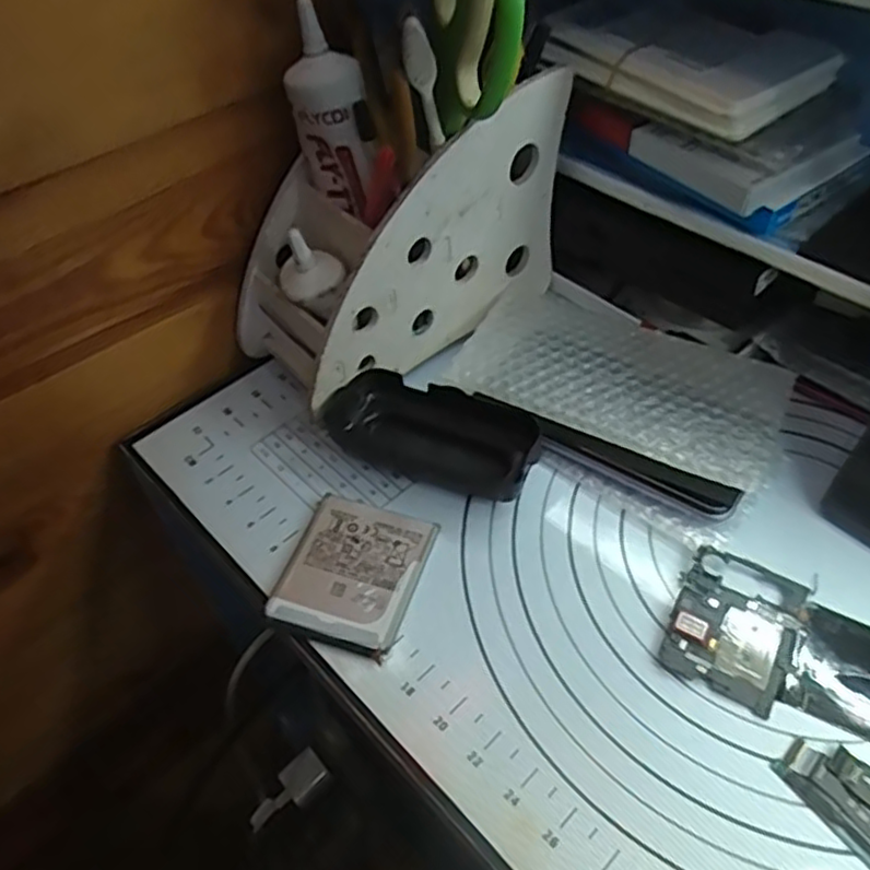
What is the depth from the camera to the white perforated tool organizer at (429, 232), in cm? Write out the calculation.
Edges: (243, 351), (571, 73)
Physical span across the view ≈ 24.0 cm
Apparent span = √((571 - 243)² + (351 - 73)²) = 430 px
Focal length ≈ 730 px
Depth = focal length · physical span / apparent span = 730 · 24.0 / 430 = 40.7 cm
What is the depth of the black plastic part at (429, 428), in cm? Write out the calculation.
Edges: (325, 402), (533, 464)
Physical span across the view ≈ 11.5 cm
Apparent span = √((533 - 325)² + (464 - 402)²) = 217 px
Depth = focal length · physical span / apparent span = 730 · 11.5 / 217 = 38.7 cm
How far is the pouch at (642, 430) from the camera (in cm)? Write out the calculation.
Edges: (454, 359), (772, 465)
Physical span across the view ≈ 18.2 cm
Apparent span = √((772 - 454)² + (465 - 359)²) = 335 px
Depth = focal length · physical span / apparent span = 730 · 18.2 / 335 = 39.7 cm
